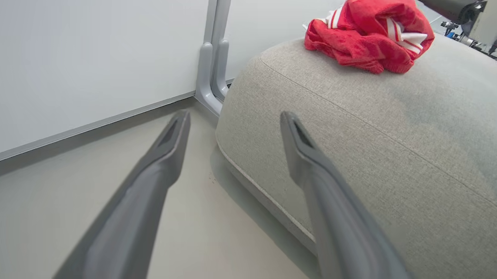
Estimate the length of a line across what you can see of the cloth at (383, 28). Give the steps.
True size: about 17.4 cm
Edges: (329, 15), (432, 41)
Size in pixels = sqrt((432 - 329)^2 + (41 - 15)^2) = 106 px
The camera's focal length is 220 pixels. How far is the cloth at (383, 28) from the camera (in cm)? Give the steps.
Distance = focal length * true size / size in pixels = 220 * 17.4 / 106 = 36.1 cm
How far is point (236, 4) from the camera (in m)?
0.652
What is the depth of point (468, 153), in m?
0.264
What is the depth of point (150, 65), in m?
0.579
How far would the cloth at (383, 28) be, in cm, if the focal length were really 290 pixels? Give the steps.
Distance = focal length * true size / size in pixels = 290 * 17.4 / 106 = 47.6 cm
